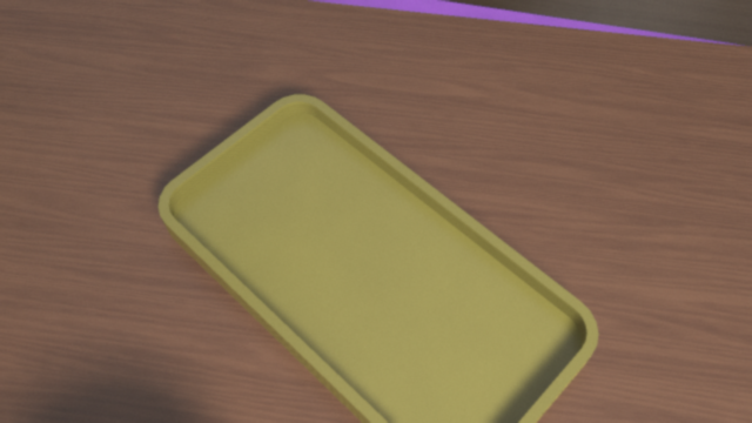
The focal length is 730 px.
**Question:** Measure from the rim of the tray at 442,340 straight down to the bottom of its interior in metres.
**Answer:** 0.011

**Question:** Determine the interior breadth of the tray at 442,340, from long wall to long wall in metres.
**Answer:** 0.105

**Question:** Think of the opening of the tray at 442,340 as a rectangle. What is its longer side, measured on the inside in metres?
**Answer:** 0.215

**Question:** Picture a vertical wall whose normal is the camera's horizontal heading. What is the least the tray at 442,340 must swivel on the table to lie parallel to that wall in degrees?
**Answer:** 44

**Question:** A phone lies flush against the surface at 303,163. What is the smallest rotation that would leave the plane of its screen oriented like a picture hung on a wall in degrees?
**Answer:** 90

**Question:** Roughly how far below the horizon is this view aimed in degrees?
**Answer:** 59

